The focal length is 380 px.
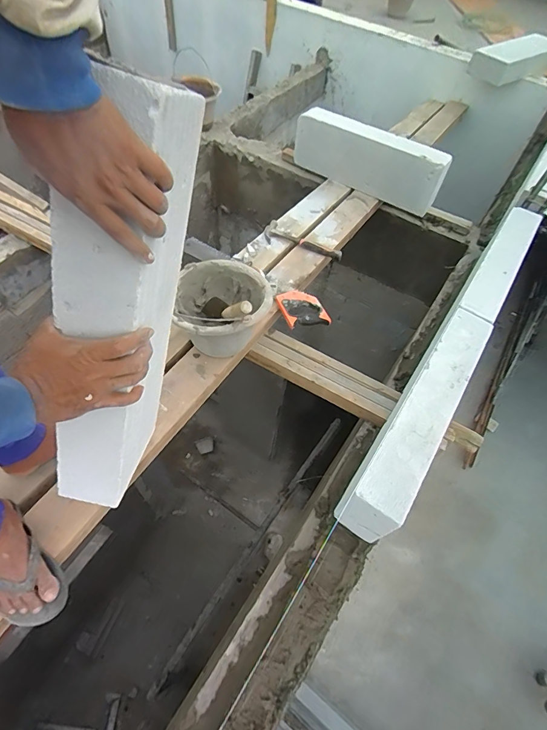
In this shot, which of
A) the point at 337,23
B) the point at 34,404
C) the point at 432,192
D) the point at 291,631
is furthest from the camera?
the point at 337,23

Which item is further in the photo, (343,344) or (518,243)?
(343,344)

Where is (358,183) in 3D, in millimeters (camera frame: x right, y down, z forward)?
(328, -700, 1476)

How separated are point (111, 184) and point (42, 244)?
1168mm

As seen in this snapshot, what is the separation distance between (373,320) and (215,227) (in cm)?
104.7

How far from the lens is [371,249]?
1.791 metres

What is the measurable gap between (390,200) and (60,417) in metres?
1.391

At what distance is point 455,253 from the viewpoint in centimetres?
153.8

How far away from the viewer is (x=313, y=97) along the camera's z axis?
2332mm

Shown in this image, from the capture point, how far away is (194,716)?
68.1cm

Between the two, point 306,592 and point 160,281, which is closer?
point 160,281

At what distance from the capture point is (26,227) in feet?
4.238

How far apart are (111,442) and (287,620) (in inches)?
19.70

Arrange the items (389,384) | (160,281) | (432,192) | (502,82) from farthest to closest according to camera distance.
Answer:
(502,82) > (432,192) > (389,384) > (160,281)

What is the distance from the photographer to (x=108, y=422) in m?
0.535

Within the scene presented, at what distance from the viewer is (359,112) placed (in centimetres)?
235.7

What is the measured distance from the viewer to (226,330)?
0.854 metres

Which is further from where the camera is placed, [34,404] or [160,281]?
[160,281]

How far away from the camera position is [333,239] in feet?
4.329

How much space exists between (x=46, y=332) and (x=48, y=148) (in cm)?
21.7

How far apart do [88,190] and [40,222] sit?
1.218 meters

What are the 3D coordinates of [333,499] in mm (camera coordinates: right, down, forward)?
(141, 317, 903)

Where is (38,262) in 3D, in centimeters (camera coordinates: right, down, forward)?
(-82.8, -36.1, 134.6)
